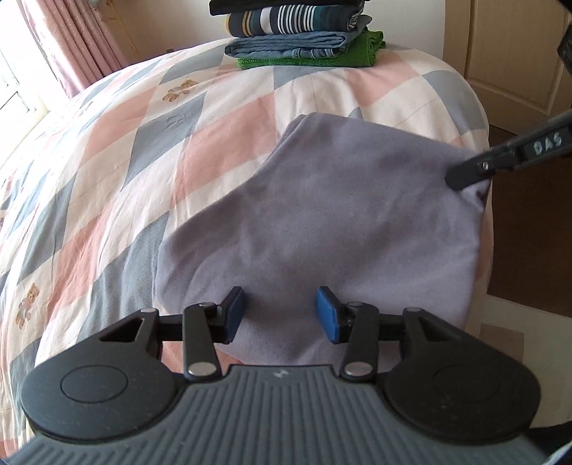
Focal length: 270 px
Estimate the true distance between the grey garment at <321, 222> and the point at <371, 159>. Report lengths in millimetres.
66
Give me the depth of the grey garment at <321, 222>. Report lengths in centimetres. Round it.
18
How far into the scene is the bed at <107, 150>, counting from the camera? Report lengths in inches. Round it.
15
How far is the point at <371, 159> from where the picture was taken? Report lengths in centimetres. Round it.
19
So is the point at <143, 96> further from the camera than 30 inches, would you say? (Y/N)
N
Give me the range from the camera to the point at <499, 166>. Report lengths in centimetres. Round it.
12
